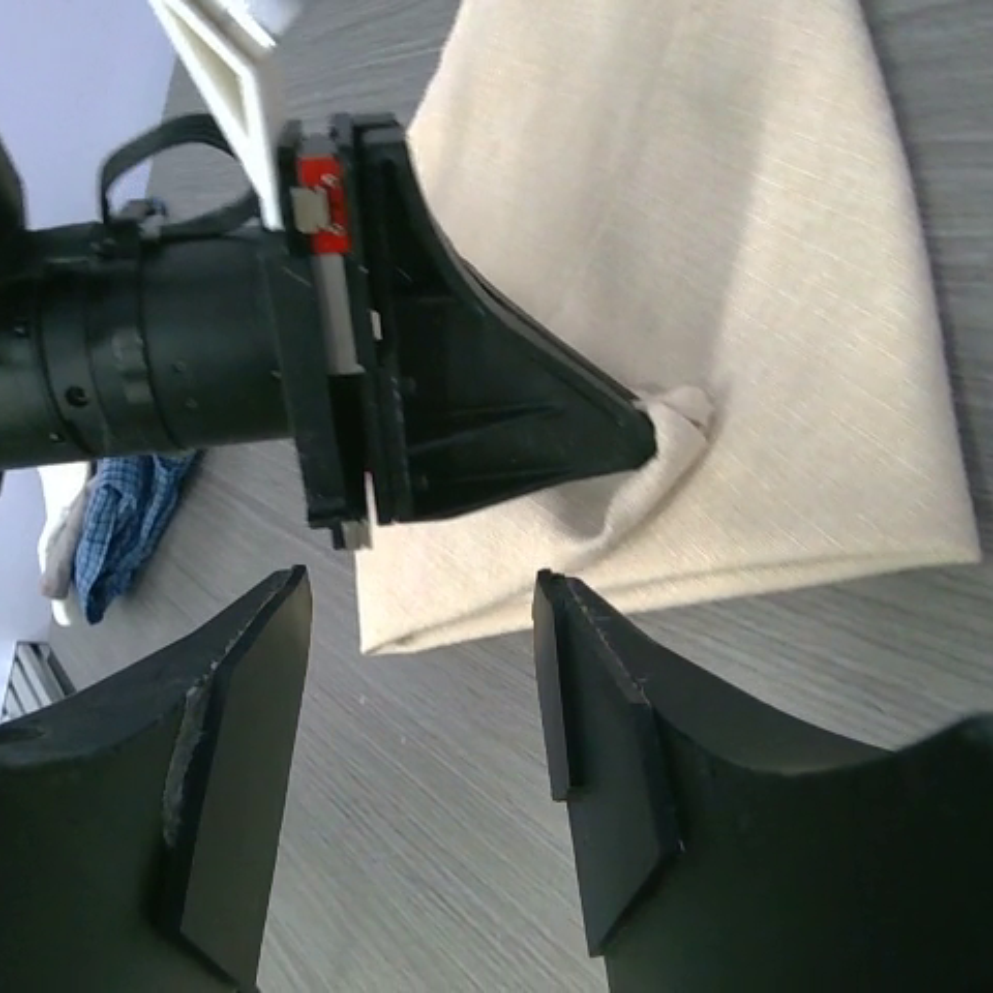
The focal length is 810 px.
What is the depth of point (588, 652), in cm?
10.7
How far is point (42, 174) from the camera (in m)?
0.71
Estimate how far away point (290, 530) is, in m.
0.45
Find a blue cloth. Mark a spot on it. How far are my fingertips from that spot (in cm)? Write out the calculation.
Where the fingertips would meet: at (422, 593), depth ≈ 14.9 cm
Blue cloth: at (137, 487), depth ≈ 52.7 cm
Ahead = object depth − fingertip depth = 52.7 − 14.9 = 37.8 cm
Right of the fingertips ≈ -19.3 cm
Down from the fingertips ≈ -2.3 cm
Distance = √(ahead² + right² + down²) = √(37.8² + (-19.3)² + (-2.3)²) = 42.5 cm
